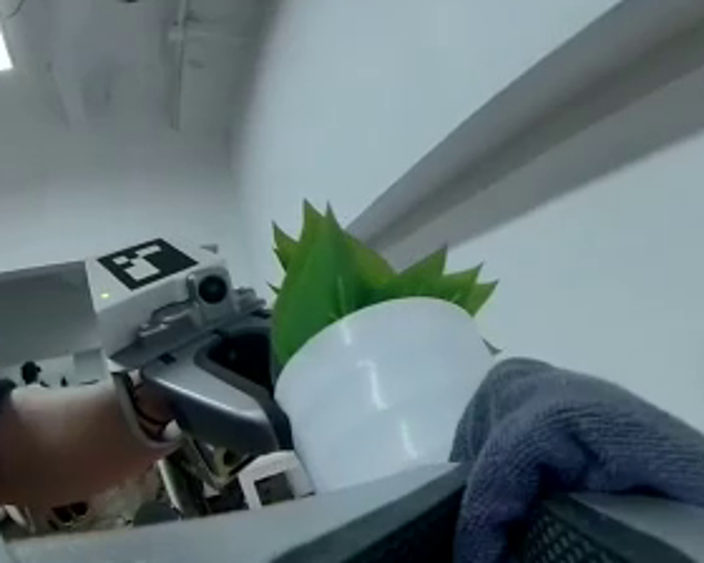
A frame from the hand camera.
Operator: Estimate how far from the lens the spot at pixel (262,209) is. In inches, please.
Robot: 86.1
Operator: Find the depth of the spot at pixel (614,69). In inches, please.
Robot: 17.9
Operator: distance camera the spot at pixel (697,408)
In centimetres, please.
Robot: 40.7
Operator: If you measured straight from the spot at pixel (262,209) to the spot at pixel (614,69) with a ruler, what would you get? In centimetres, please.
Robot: 194.4
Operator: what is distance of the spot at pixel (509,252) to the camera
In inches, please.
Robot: 29.7
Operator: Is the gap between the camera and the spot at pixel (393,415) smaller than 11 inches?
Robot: Yes.
